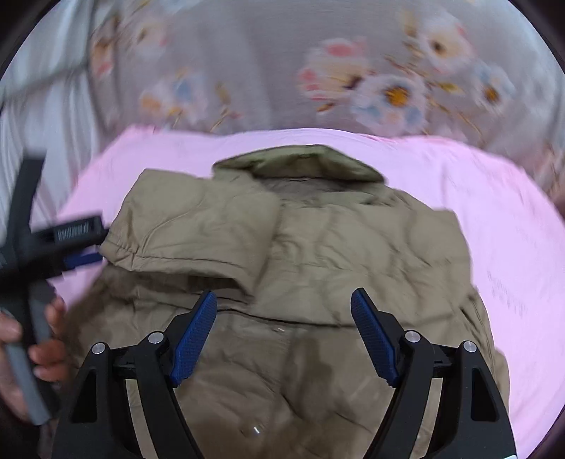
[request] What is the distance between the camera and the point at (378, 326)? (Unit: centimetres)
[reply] 7.7 centimeters
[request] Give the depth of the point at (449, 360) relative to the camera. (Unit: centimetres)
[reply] 5.5 centimeters
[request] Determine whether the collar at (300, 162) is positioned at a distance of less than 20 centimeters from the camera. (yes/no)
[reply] No
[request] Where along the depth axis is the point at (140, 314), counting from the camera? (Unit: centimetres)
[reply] 16.0 centimeters
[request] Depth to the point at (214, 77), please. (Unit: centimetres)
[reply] 45.1 centimeters
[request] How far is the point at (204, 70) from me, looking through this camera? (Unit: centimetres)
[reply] 43.2 centimeters
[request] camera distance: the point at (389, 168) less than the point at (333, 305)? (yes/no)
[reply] No
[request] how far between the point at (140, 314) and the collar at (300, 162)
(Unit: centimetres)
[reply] 30.6 centimeters
